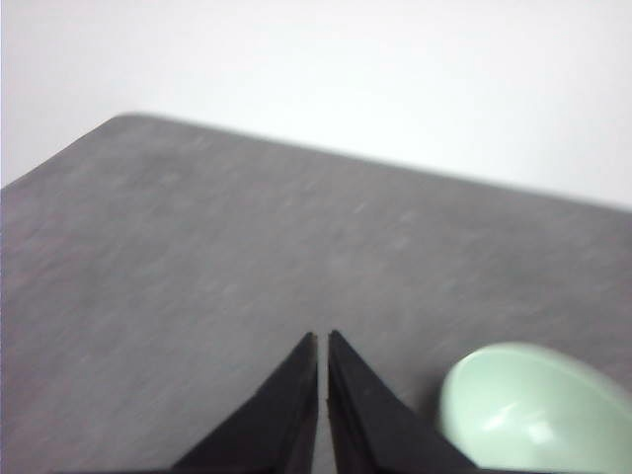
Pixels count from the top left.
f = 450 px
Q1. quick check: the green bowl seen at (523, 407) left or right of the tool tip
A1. right

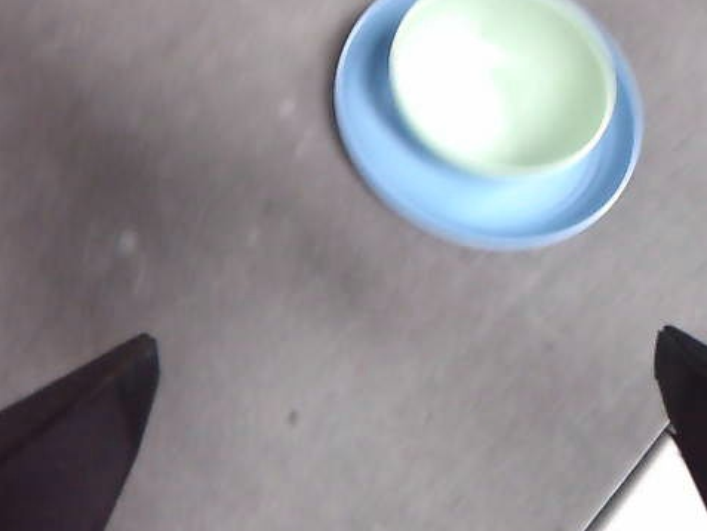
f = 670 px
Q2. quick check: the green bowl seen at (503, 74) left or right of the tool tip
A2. right

